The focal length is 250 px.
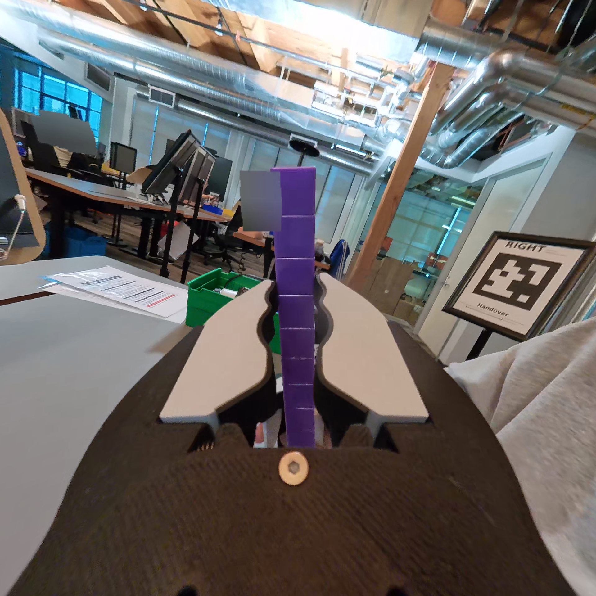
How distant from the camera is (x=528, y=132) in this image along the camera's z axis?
9.170 ft

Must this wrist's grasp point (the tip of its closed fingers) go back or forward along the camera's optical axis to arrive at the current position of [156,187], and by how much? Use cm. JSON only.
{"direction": "forward", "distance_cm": 96.6}

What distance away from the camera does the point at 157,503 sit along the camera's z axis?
0.04m

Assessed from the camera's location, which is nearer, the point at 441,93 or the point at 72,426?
the point at 72,426

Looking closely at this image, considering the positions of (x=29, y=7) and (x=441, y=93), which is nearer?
(x=441, y=93)

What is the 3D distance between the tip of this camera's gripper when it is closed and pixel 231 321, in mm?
58

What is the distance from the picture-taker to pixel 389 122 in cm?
355.0

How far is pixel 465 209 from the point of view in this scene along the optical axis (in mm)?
4651

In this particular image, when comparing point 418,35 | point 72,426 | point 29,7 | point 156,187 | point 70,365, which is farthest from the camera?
point 29,7

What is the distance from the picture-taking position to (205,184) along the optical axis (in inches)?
58.06

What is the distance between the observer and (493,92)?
203.0cm

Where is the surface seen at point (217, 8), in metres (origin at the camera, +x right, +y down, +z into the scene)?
(-1.129, -4.069, 3.519)

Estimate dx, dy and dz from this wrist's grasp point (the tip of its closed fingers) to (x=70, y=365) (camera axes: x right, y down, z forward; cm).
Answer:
(-33.1, 10.9, 22.1)

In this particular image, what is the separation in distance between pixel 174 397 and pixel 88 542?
3.0cm

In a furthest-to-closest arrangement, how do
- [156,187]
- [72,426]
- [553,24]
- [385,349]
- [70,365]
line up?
1. [553,24]
2. [156,187]
3. [70,365]
4. [72,426]
5. [385,349]

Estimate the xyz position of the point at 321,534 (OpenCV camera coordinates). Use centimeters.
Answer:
(0.4, 3.9, 4.2)

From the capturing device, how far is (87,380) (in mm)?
351

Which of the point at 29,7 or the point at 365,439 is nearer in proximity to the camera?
the point at 365,439

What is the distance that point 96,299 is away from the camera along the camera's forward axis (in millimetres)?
552

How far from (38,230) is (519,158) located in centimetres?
415.6

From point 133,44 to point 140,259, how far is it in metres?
3.98

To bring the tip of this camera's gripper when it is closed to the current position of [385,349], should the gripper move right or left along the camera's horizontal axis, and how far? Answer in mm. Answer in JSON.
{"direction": "right", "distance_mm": 30}

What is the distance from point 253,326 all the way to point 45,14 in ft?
24.71

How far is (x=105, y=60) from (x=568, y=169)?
24.902 ft

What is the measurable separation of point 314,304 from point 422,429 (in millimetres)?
81

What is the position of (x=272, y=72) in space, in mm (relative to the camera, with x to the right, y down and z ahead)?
(-445, -3923, 4349)

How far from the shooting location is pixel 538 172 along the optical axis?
2.59m
